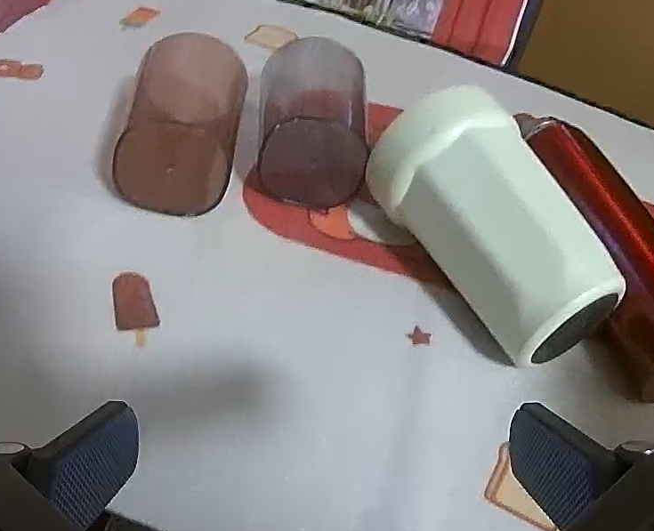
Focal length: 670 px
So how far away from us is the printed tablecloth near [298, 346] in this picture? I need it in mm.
313 mm
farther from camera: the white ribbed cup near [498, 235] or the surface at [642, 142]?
The surface at [642, 142]
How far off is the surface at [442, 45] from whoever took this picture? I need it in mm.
820 mm
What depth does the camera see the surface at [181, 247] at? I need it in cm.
34.1 cm
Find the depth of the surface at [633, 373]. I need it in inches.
13.0 in
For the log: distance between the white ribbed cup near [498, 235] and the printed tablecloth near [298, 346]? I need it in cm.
10.8 cm
